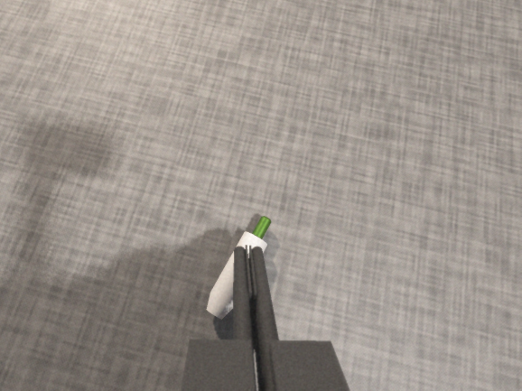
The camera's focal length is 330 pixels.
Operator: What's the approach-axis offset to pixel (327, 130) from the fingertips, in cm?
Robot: 5.9 cm in the pointing direction.
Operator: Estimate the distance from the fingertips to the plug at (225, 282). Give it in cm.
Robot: Estimated at 1.5 cm.
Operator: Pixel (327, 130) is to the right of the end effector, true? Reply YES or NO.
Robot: YES
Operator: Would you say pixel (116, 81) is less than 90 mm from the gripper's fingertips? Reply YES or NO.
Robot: NO
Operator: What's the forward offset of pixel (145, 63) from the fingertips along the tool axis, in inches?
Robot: Still 3.1 in.
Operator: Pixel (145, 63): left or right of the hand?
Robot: Pixel (145, 63)? left.
